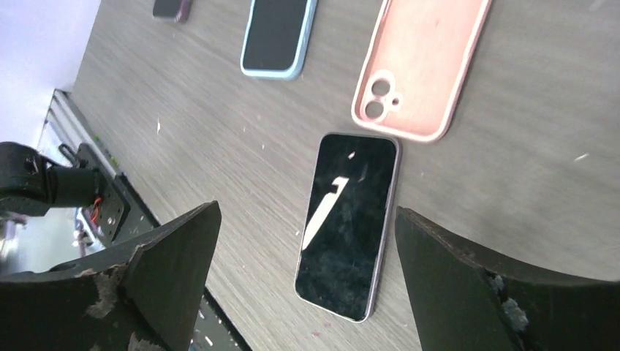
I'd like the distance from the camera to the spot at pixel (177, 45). 42.1 cm
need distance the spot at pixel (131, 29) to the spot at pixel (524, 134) 55.1 cm
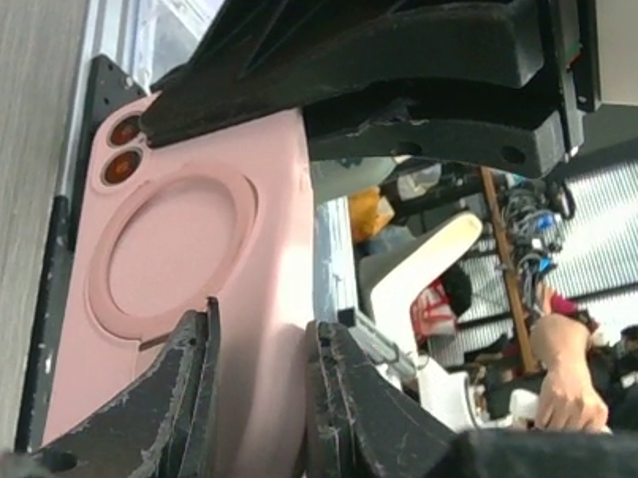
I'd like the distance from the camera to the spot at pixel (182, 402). 9.8 cm
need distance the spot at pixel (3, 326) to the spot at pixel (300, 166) 32.1 cm
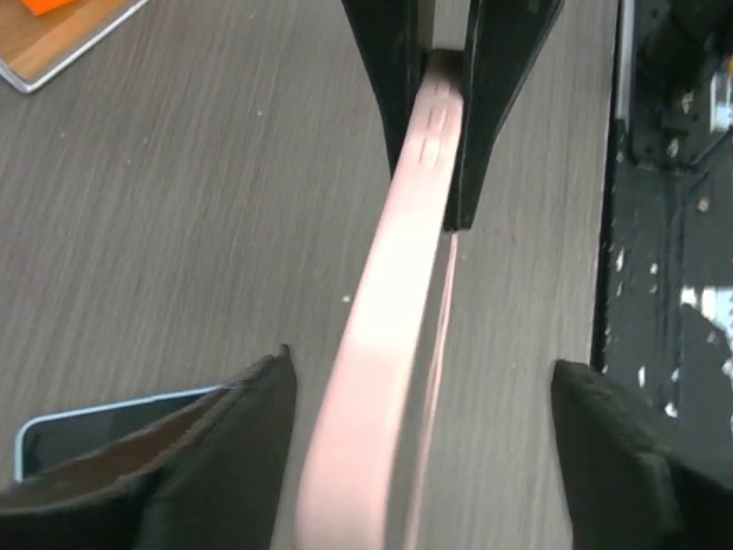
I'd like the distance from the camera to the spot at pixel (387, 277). 10.5 cm
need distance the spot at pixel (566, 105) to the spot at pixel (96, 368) 42.8 cm
